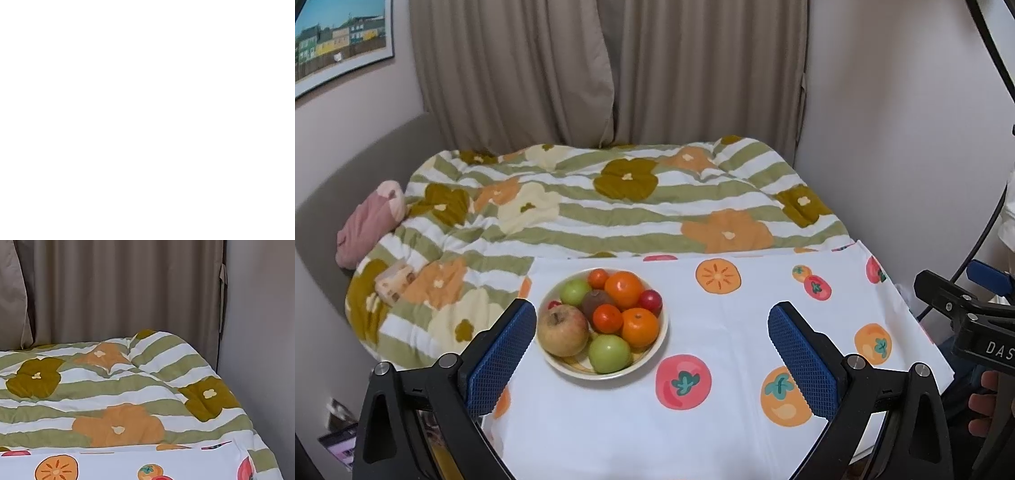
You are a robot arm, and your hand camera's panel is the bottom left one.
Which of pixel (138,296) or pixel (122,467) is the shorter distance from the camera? Looks like pixel (122,467).
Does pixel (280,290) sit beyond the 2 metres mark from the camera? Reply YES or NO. NO
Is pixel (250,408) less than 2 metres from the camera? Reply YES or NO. YES
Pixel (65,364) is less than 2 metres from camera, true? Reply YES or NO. YES
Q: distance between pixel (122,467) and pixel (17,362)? They're about 0.903 metres apart.
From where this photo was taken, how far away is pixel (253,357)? Roughly 1.184 metres from the viewpoint.
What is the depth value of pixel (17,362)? Pixel (17,362) sits about 1.131 metres away.
